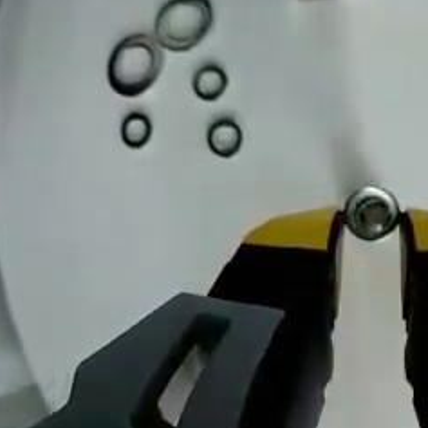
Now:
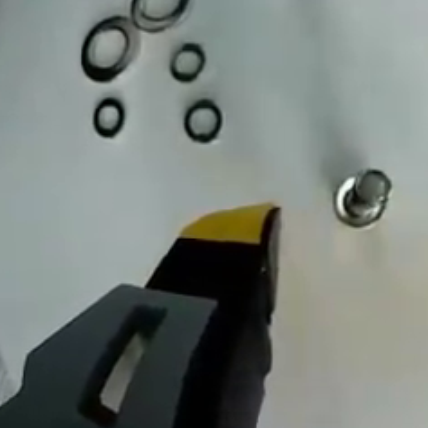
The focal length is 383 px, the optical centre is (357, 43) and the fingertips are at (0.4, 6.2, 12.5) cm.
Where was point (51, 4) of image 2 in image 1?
[75, 19]
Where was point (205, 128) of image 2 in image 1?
[227, 144]
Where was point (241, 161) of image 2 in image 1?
[260, 176]
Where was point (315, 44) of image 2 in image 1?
[329, 68]
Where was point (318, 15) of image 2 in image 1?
[332, 41]
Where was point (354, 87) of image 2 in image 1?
[366, 111]
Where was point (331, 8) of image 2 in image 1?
[344, 35]
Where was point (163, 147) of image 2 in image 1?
[187, 160]
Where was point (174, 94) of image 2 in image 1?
[197, 111]
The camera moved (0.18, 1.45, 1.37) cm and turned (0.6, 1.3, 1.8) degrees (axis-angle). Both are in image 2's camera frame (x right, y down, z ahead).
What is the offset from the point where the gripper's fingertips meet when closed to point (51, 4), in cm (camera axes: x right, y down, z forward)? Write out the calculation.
Same point in image 1: (75, 19)
Lens distortion: too large to triangulate
Estimated depth ≈ 17.1 cm
Right of the camera ≈ -18.0 cm
Down from the camera ≈ -2.3 cm
From the fingertips = (right, down, depth) - fingertips = (-18.0, -2.3, 17.1) - (0.4, 6.2, 12.5) = (-18.4, -8.5, 4.6) cm
Between the fingers? no
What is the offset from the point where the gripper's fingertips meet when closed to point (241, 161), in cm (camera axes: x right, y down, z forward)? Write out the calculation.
Same point in image 1: (260, 176)
Lens distortion: too large to triangulate
Estimated depth ≈ 14.1 cm
Right of the camera ≈ -4.6 cm
Down from the camera ≈ 4.6 cm
From the fingertips = (right, down, depth) - fingertips = (-4.6, 4.6, 14.1) - (0.4, 6.2, 12.5) = (-5.0, -1.6, 1.6) cm
Between the fingers? no
